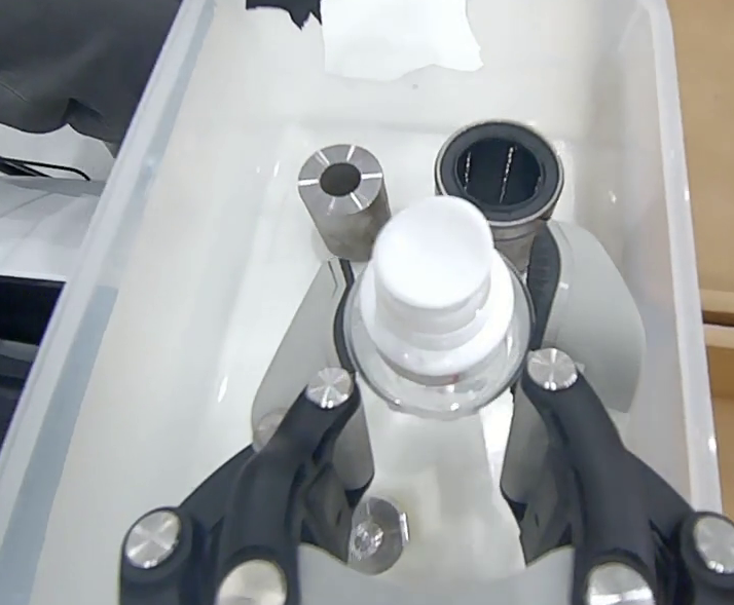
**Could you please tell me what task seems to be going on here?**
Gripping a white-topped clear container

**Can you tell me whether the grey metal cylinder at (343, 202) or the point at (222, 212) is closer to the camera?**
The grey metal cylinder at (343, 202)

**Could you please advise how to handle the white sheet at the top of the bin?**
Pinch it gently to avoid tearing

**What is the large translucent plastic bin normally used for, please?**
Storing or carrying items

